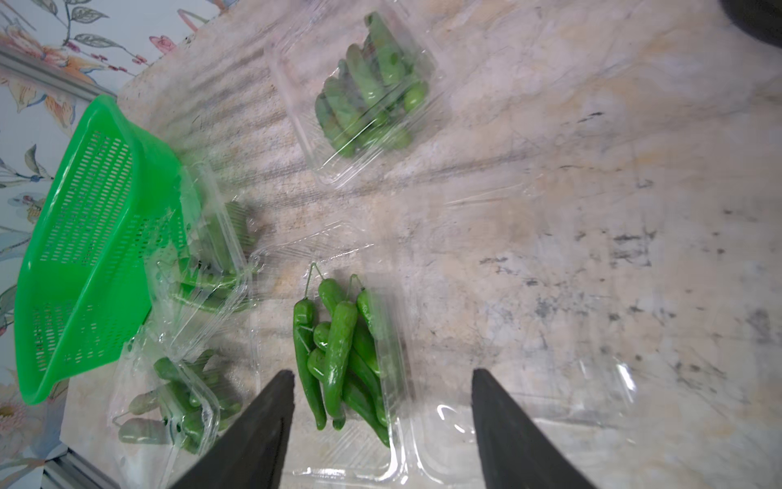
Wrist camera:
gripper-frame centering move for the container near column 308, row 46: Left: 4 inches, up: 5 inches
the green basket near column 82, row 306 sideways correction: Left: 14 inches
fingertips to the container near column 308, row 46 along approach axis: 14 inches
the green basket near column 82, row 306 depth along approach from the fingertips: 8 inches
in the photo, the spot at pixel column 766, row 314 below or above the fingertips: Above
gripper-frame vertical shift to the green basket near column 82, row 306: Down: 5 inches
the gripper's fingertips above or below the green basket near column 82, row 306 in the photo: Below
